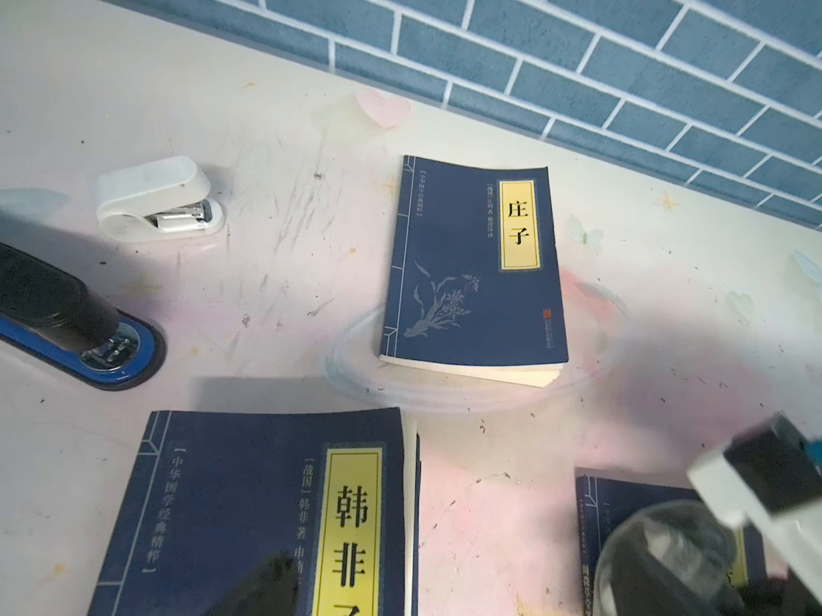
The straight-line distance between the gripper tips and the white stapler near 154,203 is 10.1 inches.
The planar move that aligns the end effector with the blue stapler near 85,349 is 7.1 inches to the left and 0.3 inches up.
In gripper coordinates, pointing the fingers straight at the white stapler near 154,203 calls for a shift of 7.2 inches to the left and 2.4 inches up.
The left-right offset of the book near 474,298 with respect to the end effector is 0.6 inches to the right.
